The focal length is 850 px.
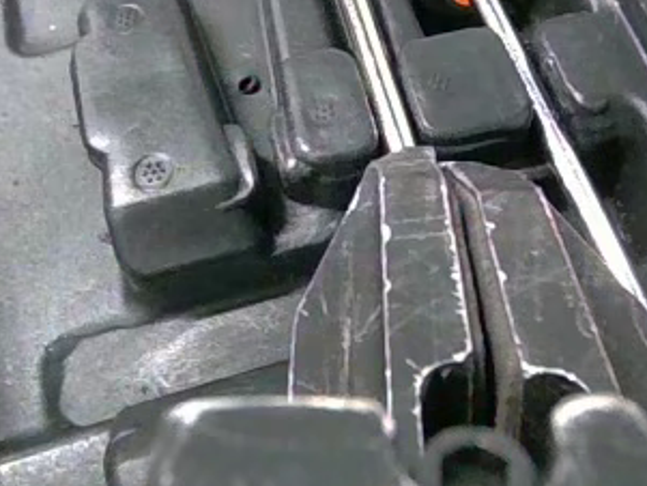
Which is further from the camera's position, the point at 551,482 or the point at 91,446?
the point at 91,446

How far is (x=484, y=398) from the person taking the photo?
68 mm

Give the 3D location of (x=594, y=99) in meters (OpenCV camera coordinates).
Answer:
(0.038, -0.020, 0.116)

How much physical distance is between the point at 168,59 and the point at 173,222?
2.7cm

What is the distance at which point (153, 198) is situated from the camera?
11.7cm

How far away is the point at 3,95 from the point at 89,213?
0.029 metres

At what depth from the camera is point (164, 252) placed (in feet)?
0.384

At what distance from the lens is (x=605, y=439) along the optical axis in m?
0.053

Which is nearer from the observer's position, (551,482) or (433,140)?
(551,482)

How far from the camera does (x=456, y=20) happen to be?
0.136 m

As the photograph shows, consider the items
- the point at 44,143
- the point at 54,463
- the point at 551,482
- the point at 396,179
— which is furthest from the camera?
the point at 44,143

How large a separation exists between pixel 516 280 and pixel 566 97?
56 millimetres

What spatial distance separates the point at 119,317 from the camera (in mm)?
128

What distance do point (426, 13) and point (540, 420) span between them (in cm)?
8.8

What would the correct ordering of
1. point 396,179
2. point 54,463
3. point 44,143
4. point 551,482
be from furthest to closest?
point 44,143, point 54,463, point 396,179, point 551,482

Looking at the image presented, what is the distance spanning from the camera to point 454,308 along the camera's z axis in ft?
0.225

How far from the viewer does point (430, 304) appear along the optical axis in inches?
2.72

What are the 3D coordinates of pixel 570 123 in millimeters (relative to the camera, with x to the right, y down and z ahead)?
(35, -17, 118)

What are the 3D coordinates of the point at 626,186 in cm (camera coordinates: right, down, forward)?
(4.4, -0.8, 12.1)

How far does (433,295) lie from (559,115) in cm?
6.1

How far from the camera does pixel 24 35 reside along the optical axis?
0.152 metres

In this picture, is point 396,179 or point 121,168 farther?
point 121,168
